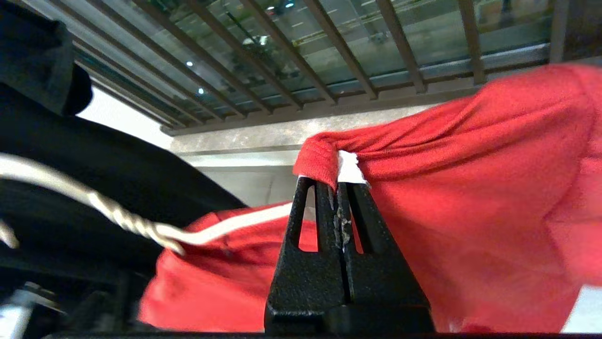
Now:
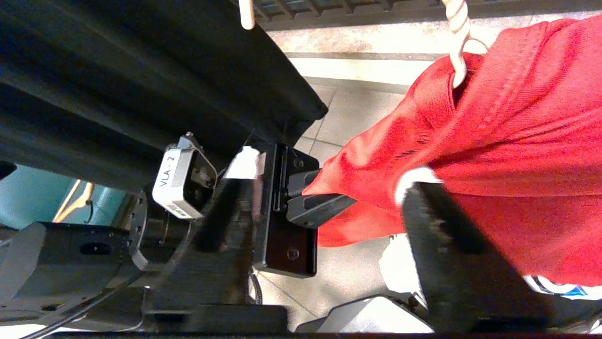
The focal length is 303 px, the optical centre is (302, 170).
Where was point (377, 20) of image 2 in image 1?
[294, 118]
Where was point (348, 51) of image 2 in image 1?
[274, 145]
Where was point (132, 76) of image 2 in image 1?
[56, 218]
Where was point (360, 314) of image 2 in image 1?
out of view
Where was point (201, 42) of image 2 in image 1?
[123, 177]
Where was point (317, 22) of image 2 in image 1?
[245, 122]
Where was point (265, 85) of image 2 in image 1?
[189, 200]
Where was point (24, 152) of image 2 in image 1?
out of view
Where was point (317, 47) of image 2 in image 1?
[248, 143]
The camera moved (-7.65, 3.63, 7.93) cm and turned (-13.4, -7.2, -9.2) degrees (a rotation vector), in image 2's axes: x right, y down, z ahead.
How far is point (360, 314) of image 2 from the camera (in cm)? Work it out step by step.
In image 1: out of view, so can't triangulate
Estimated depth ~ 72.4 cm
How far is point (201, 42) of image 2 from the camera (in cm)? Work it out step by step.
In image 1: (123, 177)
Lens distortion: small
With the camera's turn undone = (123, 177) rotated by (13.4, 7.2, 9.2) degrees = (173, 82)
Parallax in y = 82 - 42 = 40 px
Pixels from centre = 82 - 170 = -88 px
Depth = (focal length * move down - pixels from centre * move ahead) / parallax = (303 * 3.63 - (-88) * 7.93) / 40 = (1099.89 - (-697.84)) / 40 = 1797.73 / 40 = 44.9 cm
